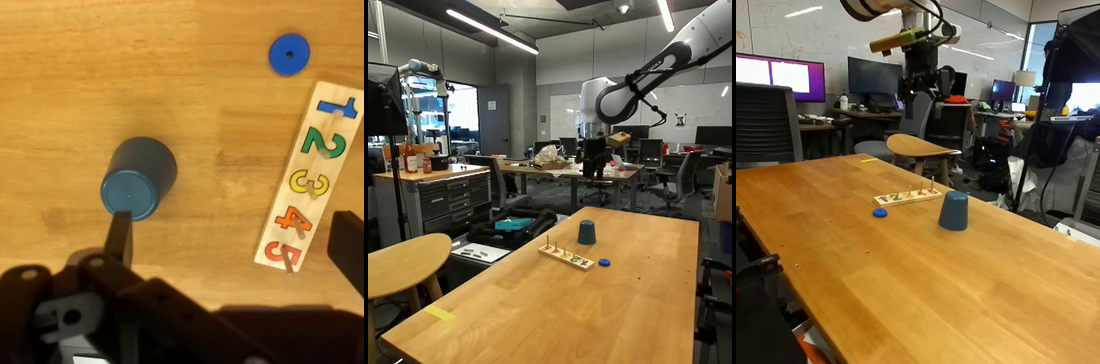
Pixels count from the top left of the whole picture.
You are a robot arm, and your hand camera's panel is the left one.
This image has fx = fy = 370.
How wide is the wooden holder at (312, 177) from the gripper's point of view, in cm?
5.7 centimetres.
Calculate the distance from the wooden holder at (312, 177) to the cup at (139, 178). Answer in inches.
7.6 inches.
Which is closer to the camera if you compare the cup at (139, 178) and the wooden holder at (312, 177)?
The cup.
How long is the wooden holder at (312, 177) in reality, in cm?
21.7 centimetres.
